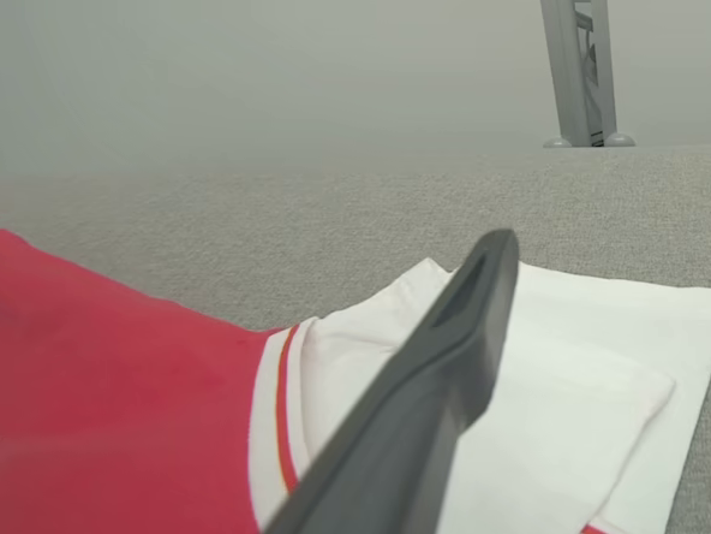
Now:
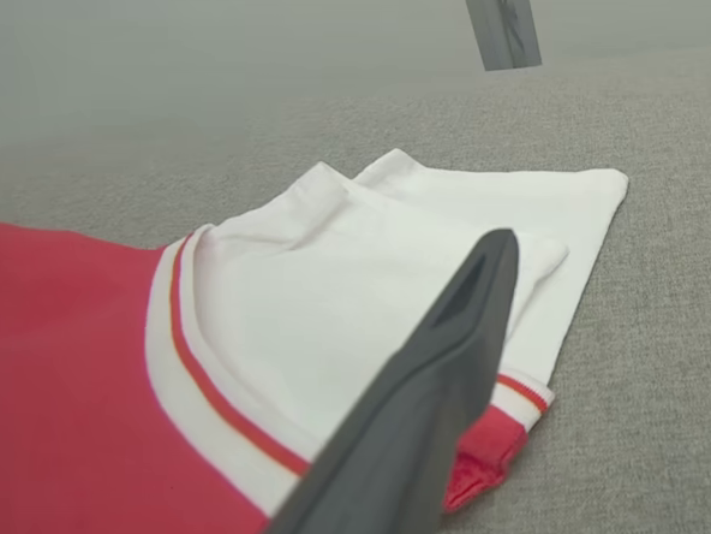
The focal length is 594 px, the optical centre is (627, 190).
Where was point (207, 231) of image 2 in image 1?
[312, 325]
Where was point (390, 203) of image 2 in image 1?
hidden
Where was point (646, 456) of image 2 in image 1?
out of view
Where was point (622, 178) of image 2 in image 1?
out of view
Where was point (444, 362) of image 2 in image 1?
on the gripper
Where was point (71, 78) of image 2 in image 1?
[168, 106]
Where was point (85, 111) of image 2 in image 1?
[177, 137]
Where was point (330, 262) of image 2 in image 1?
hidden
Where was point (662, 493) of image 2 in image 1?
out of view
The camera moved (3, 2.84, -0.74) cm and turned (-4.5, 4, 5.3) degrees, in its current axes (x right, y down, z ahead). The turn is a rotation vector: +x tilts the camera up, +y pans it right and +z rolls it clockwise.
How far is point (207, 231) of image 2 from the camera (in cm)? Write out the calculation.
Match in image 1: (312, 325)
Lens distortion: small
With the camera's turn undone = (312, 325) rotated by (4.5, -4, -5.3) degrees = (275, 312)
Shift in y = 312 - 231 = 81 px
Pixels from centre = 312 - 190 = 122 px
Depth = (focal length * move down - pixels from centre * move ahead) / shift = (594 * 2.84 - 122 * (-0.74)) / 81 = (1686.96 - (-90.28)) / 81 = 1777.24 / 81 = 21.9 cm
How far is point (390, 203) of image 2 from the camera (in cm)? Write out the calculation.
Match in image 1: hidden, so can't triangulate
Depth by eye ~ 24.4 cm
